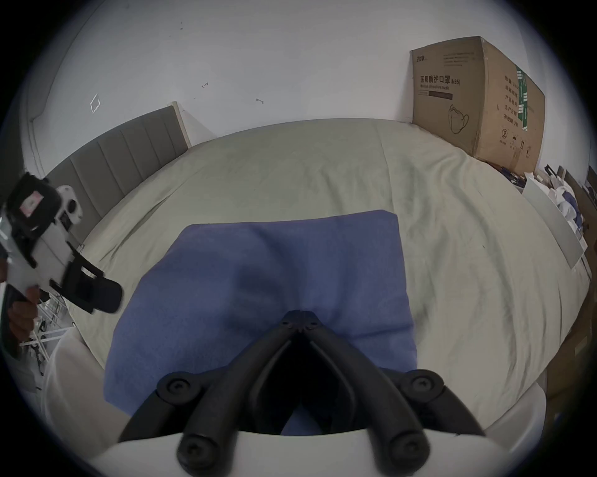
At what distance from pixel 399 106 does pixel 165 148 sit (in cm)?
141.9

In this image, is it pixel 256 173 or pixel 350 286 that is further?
pixel 256 173

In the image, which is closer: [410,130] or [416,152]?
[416,152]

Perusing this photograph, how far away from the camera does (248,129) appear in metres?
0.949

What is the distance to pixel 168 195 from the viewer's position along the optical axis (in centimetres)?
35.7

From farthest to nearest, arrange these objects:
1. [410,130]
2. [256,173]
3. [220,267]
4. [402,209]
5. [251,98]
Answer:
[251,98] > [410,130] > [256,173] > [402,209] > [220,267]

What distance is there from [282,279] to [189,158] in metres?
0.788

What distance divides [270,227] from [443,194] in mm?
268

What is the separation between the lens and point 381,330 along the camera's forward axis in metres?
0.097

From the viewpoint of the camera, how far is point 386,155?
336mm

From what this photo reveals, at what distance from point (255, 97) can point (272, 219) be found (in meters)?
1.024

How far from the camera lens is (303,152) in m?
0.396

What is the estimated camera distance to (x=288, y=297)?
0.124 m

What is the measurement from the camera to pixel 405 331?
94 millimetres

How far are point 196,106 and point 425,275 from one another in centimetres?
138.5

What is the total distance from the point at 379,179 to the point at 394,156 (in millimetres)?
140

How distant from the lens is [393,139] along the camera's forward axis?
0.441 metres

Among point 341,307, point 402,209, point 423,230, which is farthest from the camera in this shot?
point 402,209

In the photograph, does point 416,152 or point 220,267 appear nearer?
point 220,267

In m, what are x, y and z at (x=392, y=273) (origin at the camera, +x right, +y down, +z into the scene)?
(0.072, 0.026, 0.122)

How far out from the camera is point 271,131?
28.00 inches

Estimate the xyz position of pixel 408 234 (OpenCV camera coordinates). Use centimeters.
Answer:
(11.8, -0.4, 16.6)

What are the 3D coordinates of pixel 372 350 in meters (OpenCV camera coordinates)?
(0.046, 0.070, 0.091)
